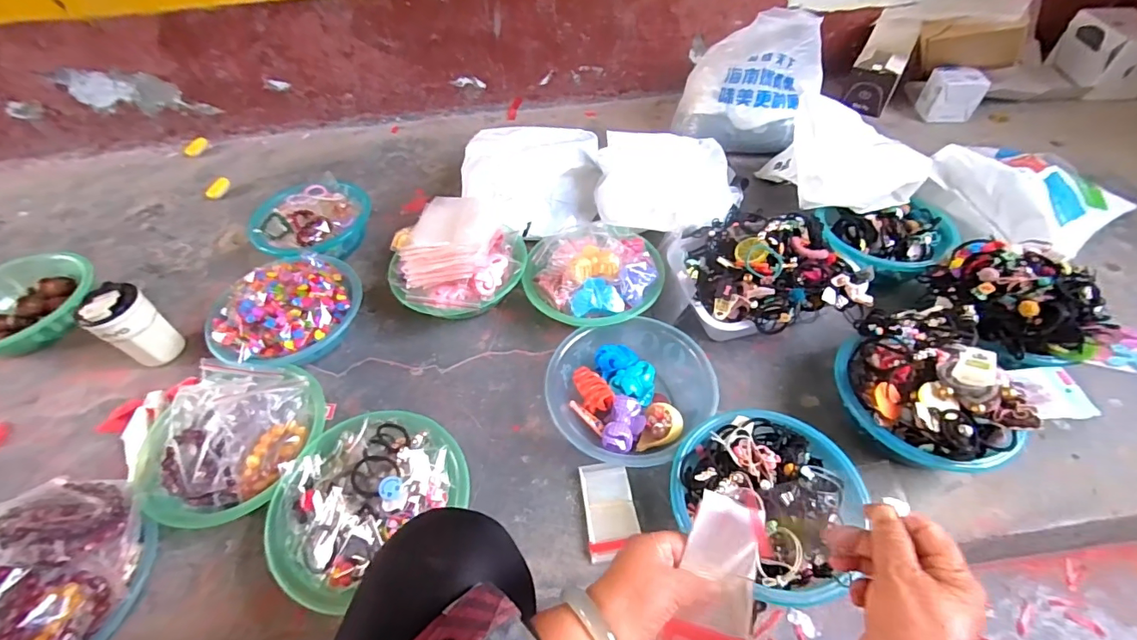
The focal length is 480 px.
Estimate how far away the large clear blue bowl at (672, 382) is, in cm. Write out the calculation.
Opposite edges: (544, 392), (719, 392)
Physical size ≈ 26.3 cm
Size in the image = 719 − 544 = 175 px
Distance = focal length × physical size / size in the image = 480 × 26.3 / 175 = 72.1 cm
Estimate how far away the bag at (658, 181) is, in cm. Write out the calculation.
Opposite edges: (594, 196), (739, 196)
Physical size ≈ 29.1 cm
Size in the image = 739 − 594 = 145 px
Distance = focal length × physical size / size in the image = 480 × 29.1 / 145 = 96.3 cm
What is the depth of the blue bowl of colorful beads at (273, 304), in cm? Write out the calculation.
Opposite edges: (210, 311), (358, 310)
Physical size ≈ 24.7 cm
Size in the image = √((358 − 210)² + (311 − 310)²) = 148 px
Distance = focal length × physical size / size in the image = 480 × 24.7 / 148 = 80.1 cm
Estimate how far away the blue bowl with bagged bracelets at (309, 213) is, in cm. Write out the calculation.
Opposite edges: (249, 217), (368, 221)
Physical size ≈ 23.9 cm
Size in the image = √((368 − 249)² + (221 − 217)²) = 119 px
Distance = focal length × physical size / size in the image = 480 × 23.9 / 119 = 96.4 cm
